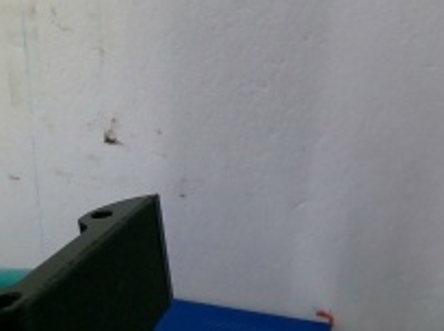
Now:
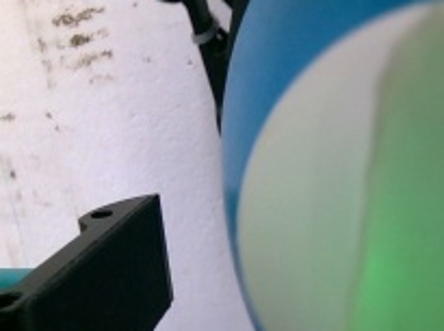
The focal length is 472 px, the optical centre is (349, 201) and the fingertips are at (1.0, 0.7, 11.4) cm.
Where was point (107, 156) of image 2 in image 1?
out of view
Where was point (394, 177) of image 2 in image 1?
out of view
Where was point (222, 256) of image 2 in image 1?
[268, 137]
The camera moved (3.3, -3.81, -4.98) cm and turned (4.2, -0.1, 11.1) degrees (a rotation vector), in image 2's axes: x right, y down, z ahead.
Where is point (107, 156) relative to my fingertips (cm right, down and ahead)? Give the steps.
Same point in image 1: out of view, so can't triangulate
Depth by eye ~ 25.7 cm
Right of the camera = (x - centre x) * depth / focal length = (107 - 349) * 25.7 / 472 = -13.2 cm
Down from the camera = (y - centre y) * depth / focal length = (156 - 201) * 25.7 / 472 = -2.5 cm
From the fingertips = (right, down, depth) - fingertips = (-13.2, -2.5, 25.7) - (1.0, 0.7, 11.4) = (-14.2, -3.2, 14.3) cm
Between the fingers? no
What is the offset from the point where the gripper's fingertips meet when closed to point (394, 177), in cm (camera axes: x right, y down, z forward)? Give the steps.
Same point in image 1: out of view, so can't triangulate
Depth by eye ~ 7.4 cm
Right of the camera = (x - centre x) * depth / focal length = (394 - 349) * 7.4 / 472 = 0.7 cm
Down from the camera = (y - centre y) * depth / focal length = (177 - 201) * 7.4 / 472 = -0.4 cm
From the fingertips = (right, down, depth) - fingertips = (0.7, -0.4, 7.4) - (1.0, 0.7, 11.4) = (-0.3, -1.1, -4.0) cm
Between the fingers? no
